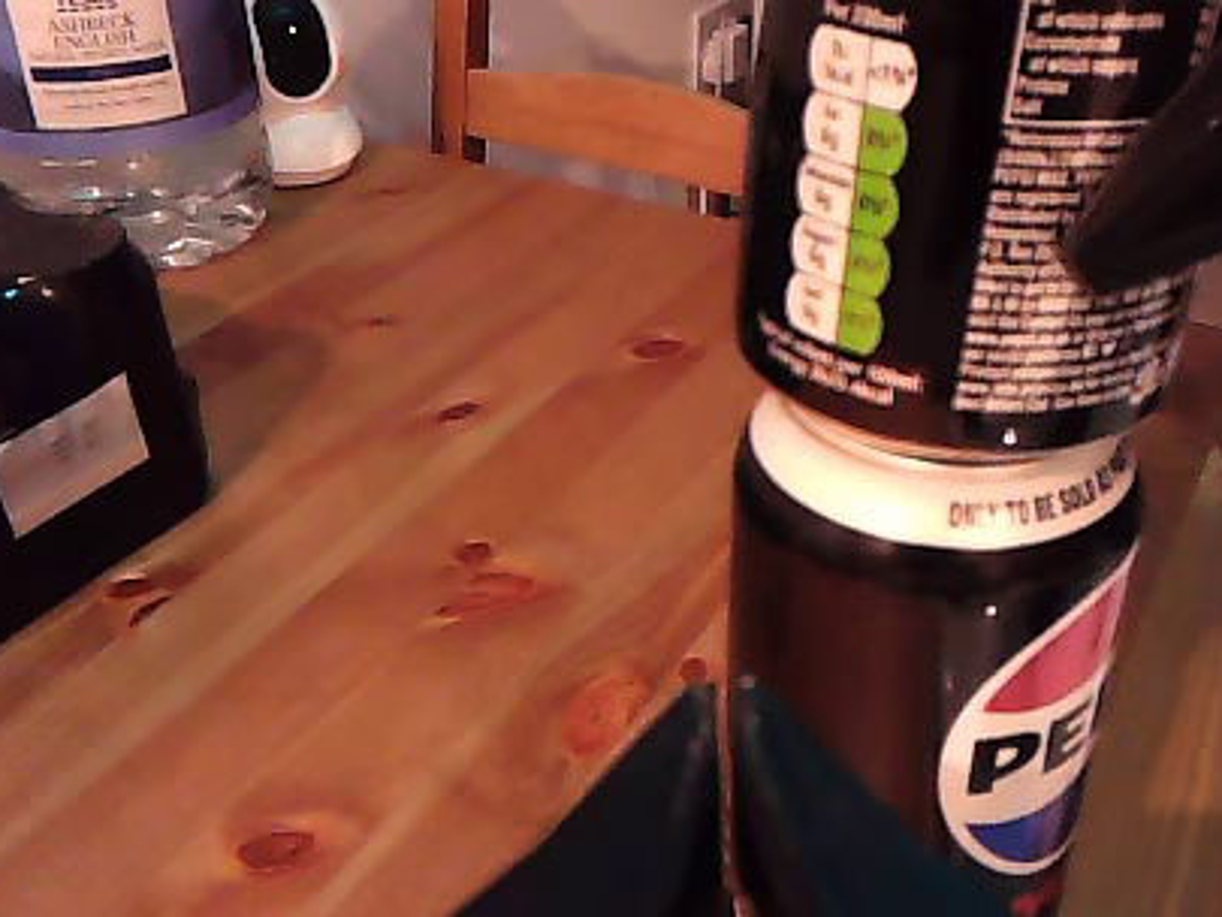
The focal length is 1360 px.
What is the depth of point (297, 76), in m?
0.81
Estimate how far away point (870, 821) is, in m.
0.10
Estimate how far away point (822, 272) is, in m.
0.17
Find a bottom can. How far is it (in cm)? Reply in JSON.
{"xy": [921, 604], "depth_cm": 19.0}
